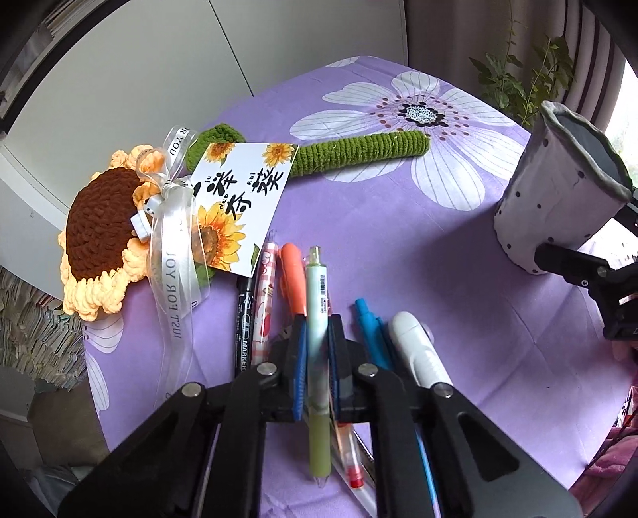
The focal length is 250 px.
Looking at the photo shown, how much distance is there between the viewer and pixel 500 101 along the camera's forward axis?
30.0cm

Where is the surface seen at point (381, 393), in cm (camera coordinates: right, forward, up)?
(1.9, 6.7, -4.2)

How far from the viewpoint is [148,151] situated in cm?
16.1

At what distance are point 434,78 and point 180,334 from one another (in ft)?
1.36

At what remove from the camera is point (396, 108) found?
8.72 inches

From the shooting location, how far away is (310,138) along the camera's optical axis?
0.23m

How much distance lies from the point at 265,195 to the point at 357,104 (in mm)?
172

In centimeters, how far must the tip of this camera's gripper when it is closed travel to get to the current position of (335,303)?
2.4

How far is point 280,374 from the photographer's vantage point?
79mm

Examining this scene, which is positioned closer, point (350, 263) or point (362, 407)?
point (362, 407)

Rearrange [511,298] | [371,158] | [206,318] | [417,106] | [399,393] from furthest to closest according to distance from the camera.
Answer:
[417,106]
[371,158]
[206,318]
[511,298]
[399,393]

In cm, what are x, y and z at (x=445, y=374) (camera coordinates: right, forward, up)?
(6.2, 10.1, -5.7)

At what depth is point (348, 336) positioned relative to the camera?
14.0 centimetres

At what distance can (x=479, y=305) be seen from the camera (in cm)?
12.9

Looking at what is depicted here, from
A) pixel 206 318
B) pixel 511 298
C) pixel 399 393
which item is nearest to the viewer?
pixel 399 393

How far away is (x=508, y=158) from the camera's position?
171mm

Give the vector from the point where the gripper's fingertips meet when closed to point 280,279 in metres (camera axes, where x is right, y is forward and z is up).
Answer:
(-0.026, 0.030, 0.022)

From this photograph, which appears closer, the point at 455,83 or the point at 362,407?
the point at 362,407

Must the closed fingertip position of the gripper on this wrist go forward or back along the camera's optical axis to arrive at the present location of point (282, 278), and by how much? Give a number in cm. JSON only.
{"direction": "forward", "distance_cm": 2.9}

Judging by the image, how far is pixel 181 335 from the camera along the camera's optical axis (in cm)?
15.1

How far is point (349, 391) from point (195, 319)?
13.9 cm

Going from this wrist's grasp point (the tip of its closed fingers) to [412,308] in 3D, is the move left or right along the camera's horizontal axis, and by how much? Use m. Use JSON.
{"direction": "right", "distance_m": 0.055}

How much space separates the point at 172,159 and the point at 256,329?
0.588ft

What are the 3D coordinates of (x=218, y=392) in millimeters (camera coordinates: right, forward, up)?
(-36, 72, -46)

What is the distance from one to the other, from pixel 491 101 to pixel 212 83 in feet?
1.91

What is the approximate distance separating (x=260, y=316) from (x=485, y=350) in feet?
0.47

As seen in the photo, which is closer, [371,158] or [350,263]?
[350,263]
